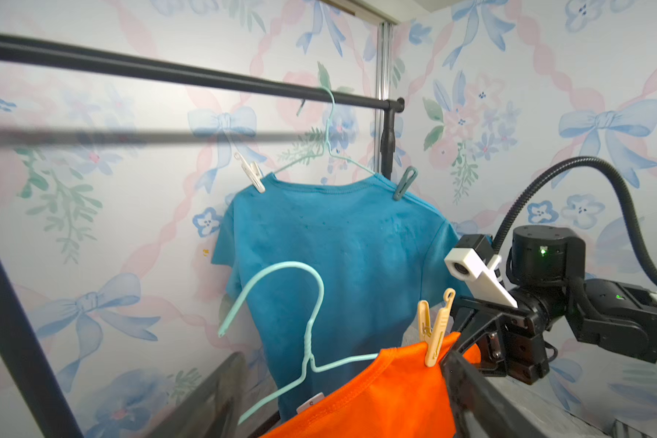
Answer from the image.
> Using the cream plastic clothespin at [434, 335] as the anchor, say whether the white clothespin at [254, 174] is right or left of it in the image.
left
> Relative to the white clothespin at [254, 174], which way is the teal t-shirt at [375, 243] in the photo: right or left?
right
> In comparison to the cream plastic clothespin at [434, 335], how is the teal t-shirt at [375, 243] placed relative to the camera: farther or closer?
farther
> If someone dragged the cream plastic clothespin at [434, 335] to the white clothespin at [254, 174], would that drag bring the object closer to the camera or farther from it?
farther
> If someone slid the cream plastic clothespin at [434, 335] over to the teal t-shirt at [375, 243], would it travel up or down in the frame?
up
